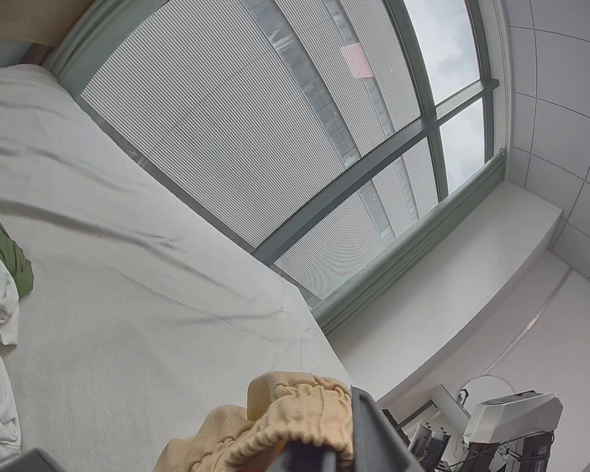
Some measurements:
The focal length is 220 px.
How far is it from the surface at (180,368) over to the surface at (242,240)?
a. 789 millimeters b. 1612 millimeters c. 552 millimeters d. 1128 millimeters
d
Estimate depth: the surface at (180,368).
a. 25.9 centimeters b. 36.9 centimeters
b
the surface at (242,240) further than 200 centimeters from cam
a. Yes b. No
b
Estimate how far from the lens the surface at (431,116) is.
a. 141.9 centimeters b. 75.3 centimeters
a
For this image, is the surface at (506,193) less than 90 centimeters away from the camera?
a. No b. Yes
a
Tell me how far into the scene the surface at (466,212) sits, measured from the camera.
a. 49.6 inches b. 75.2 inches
b
